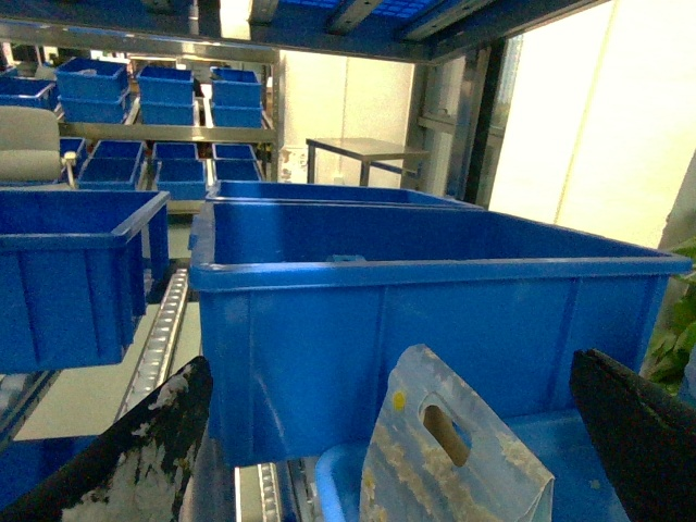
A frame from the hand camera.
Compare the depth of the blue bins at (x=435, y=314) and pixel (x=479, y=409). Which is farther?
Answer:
The blue bins at (x=435, y=314), by depth.
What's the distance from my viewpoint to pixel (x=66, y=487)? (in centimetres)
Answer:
That's 6.3 cm.
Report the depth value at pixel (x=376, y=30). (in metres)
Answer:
Estimated at 0.858 m.
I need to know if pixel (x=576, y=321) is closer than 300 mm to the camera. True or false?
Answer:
False.
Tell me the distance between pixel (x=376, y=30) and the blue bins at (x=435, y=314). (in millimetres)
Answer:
Approximately 712 mm.
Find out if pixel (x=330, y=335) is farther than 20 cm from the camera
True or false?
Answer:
True.
